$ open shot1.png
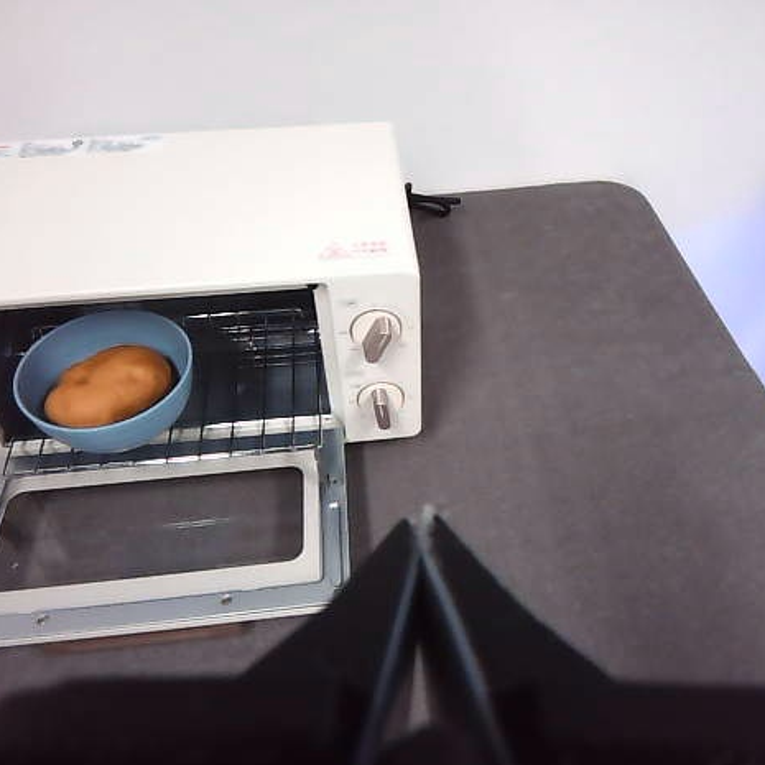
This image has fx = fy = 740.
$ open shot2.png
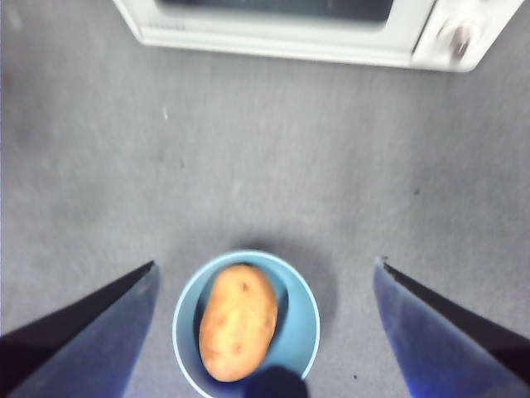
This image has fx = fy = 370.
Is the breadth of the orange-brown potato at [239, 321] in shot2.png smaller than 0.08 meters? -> Yes
